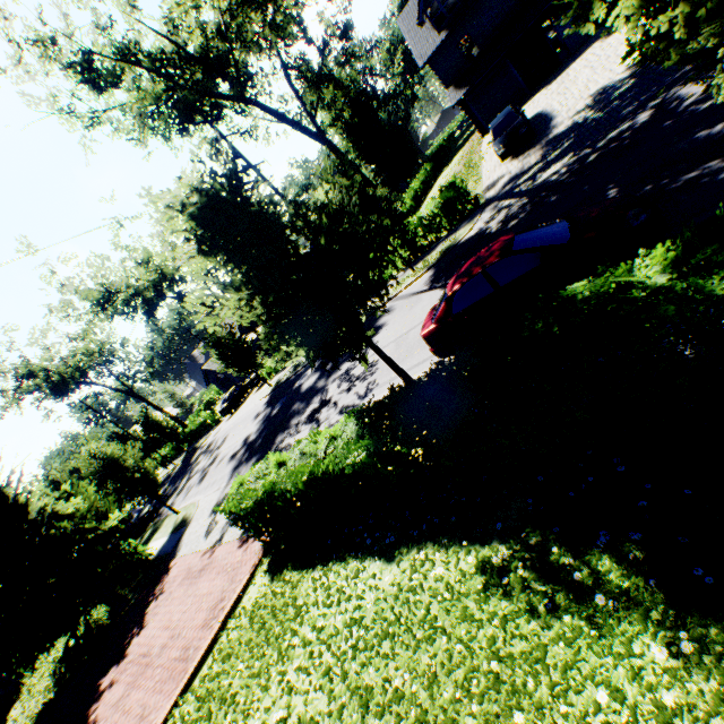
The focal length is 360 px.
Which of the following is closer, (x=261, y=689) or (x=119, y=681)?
(x=261, y=689)

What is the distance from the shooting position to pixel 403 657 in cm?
427

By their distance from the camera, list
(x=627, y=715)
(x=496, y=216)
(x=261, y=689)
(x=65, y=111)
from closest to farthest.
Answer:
1. (x=627, y=715)
2. (x=261, y=689)
3. (x=496, y=216)
4. (x=65, y=111)

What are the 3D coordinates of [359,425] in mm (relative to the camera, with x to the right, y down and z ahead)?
(-51, 1161, 6574)

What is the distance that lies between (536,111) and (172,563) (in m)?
29.9

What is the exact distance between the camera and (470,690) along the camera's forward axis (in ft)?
11.6

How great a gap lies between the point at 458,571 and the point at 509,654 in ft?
3.88

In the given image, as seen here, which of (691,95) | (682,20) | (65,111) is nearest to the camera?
(682,20)

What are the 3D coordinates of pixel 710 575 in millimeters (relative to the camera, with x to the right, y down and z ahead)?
(2806, 1714, 2910)

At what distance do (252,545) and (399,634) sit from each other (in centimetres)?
730

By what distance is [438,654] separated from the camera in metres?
4.07

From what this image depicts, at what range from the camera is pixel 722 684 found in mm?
2453

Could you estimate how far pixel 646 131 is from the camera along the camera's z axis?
10094 millimetres

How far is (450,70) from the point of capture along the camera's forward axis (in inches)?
1056

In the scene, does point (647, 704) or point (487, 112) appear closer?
point (647, 704)

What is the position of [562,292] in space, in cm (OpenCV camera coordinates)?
(246, -85, 443)

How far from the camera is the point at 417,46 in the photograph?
2747cm

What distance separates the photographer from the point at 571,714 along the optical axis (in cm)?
285

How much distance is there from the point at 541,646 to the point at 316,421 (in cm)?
1140

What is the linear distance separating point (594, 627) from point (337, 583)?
4273mm

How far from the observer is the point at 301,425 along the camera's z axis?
1526cm

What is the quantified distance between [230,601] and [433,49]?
113 feet

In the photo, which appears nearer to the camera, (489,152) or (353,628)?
(353,628)
